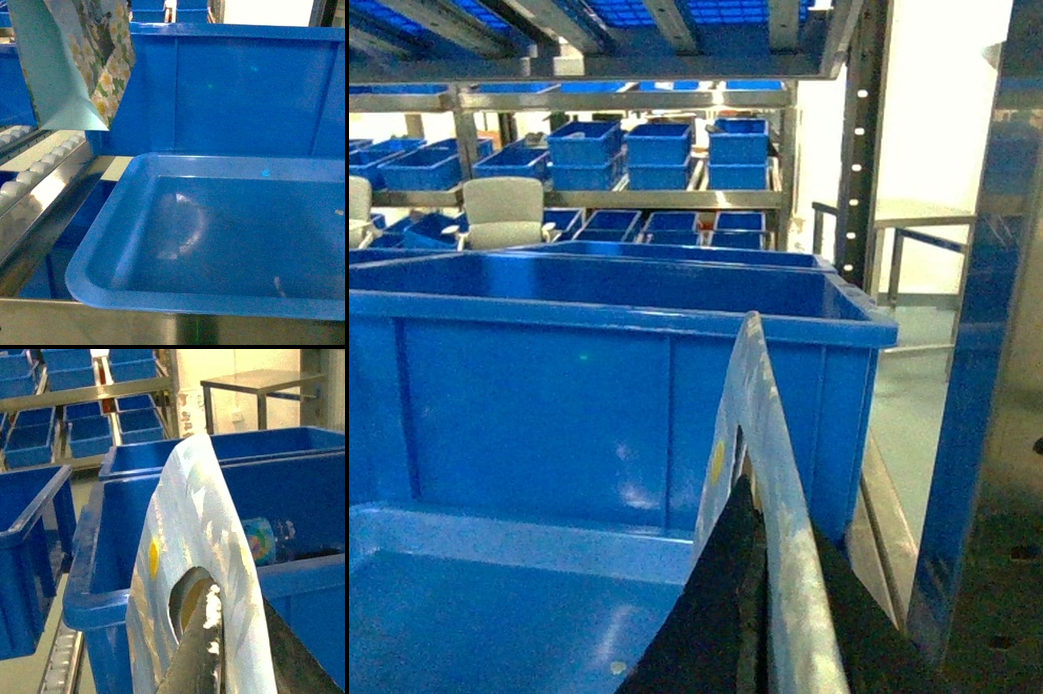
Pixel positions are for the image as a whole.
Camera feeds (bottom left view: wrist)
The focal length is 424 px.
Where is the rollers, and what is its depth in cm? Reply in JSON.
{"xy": [55, 689], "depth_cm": 48.0}
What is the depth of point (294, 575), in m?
0.260
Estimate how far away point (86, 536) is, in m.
0.378
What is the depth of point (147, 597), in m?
0.151
